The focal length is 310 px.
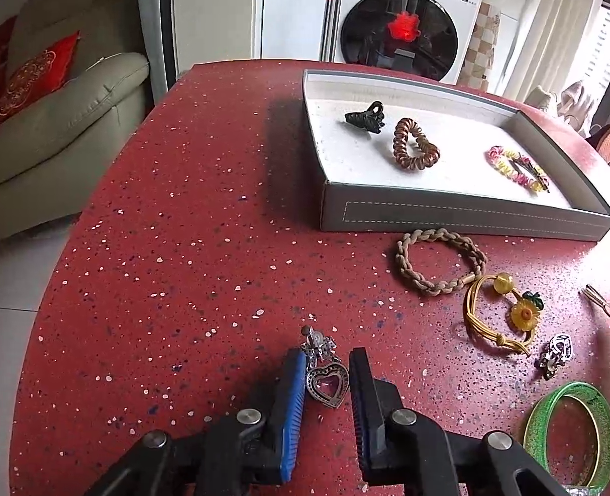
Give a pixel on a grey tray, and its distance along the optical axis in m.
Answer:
(466, 218), 0.182 m

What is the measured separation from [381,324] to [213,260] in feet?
0.326

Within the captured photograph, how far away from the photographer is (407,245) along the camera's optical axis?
0.588ft

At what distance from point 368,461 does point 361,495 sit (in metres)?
0.058

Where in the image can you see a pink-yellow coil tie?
(518, 169)

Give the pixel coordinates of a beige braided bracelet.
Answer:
(440, 261)

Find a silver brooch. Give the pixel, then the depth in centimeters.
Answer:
[557,355], 12.9 centimeters

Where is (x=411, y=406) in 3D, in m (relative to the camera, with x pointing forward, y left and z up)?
(0.122, -0.048, -0.072)

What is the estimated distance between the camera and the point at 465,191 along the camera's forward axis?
224mm

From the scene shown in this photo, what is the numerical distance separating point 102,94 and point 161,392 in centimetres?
80.6

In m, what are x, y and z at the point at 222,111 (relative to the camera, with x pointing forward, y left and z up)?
(0.303, 0.090, 0.147)

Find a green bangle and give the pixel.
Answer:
(571, 437)

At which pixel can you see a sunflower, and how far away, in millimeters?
(525,315), 145 millimeters

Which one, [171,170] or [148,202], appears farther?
[171,170]

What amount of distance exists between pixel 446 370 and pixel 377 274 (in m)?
0.065

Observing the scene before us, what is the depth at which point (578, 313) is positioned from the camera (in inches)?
6.17

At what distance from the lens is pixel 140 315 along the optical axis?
0.148 metres

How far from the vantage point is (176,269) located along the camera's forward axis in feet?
0.553

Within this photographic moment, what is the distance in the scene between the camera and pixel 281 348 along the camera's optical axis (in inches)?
5.54

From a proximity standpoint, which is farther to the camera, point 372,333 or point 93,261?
point 93,261

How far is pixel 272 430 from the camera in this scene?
7.1cm

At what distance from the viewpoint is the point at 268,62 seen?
0.429m

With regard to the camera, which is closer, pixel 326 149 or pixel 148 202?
pixel 148 202
